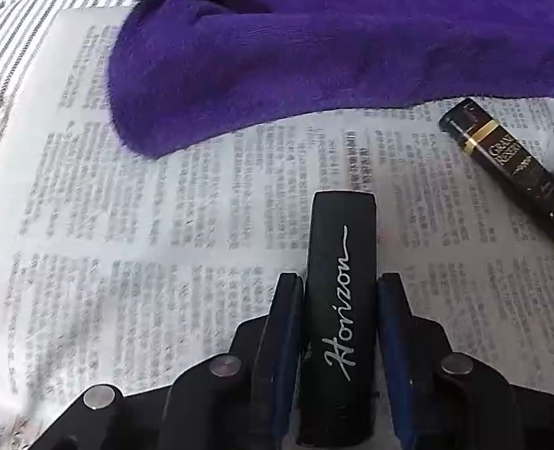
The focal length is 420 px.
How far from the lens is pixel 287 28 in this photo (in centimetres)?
13.4

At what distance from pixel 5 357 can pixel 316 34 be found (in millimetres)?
158

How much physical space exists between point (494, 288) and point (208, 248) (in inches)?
3.97

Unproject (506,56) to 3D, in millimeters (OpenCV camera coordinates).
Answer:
(97, -72, 148)

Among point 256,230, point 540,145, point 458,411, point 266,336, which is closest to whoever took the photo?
point 458,411

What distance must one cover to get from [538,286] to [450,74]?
3.70 inches

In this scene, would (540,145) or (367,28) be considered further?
(540,145)

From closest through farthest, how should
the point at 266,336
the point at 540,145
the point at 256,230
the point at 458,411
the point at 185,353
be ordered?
the point at 458,411
the point at 266,336
the point at 185,353
the point at 256,230
the point at 540,145

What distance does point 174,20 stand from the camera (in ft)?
0.425

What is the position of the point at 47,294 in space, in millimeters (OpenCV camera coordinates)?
(-79, 25, 126)

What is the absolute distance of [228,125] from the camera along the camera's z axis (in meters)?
0.154

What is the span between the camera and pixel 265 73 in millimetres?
144

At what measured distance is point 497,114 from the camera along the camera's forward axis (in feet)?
0.553

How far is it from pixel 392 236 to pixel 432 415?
0.261 ft

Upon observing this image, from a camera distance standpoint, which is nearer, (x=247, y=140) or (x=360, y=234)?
(x=360, y=234)

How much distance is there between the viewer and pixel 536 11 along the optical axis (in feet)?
0.665

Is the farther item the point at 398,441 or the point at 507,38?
the point at 507,38

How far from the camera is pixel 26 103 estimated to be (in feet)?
0.523

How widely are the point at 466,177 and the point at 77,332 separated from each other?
15.4 cm

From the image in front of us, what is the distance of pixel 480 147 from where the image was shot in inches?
5.88

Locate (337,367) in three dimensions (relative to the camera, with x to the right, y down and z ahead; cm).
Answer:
(1.5, 3.9, 10.8)

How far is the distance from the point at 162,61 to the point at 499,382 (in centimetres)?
13.6

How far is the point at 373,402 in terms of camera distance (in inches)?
4.30
